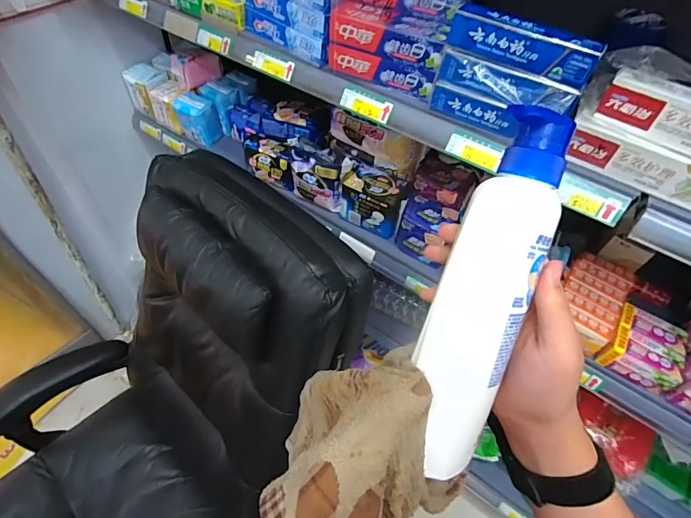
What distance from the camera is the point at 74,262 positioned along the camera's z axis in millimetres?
1356

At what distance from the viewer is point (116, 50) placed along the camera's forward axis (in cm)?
107.3

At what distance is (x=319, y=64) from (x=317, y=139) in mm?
269

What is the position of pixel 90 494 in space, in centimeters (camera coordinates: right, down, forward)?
(-64.1, 59.1, 98.8)

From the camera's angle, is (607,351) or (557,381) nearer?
(557,381)

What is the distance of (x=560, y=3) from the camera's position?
2.400ft

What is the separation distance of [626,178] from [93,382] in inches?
71.93

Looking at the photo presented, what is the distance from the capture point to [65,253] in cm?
131.8

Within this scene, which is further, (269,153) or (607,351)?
(269,153)

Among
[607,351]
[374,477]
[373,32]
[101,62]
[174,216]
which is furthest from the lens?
[101,62]

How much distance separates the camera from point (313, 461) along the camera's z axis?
0.846ft

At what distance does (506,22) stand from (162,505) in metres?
1.220

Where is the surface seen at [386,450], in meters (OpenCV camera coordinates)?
(0.024, 0.113, 0.239)

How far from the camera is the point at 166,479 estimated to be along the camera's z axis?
39.35 inches

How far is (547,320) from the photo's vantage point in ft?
0.829

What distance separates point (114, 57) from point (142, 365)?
84.5 cm

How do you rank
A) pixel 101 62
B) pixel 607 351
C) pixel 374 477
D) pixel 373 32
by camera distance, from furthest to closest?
pixel 101 62 > pixel 607 351 > pixel 373 32 > pixel 374 477

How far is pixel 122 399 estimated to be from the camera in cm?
107.0

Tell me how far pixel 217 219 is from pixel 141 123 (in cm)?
77.4

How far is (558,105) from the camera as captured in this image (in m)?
0.528

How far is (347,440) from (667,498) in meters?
1.110

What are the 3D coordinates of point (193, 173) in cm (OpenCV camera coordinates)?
(-27.1, -15.3, 69.8)
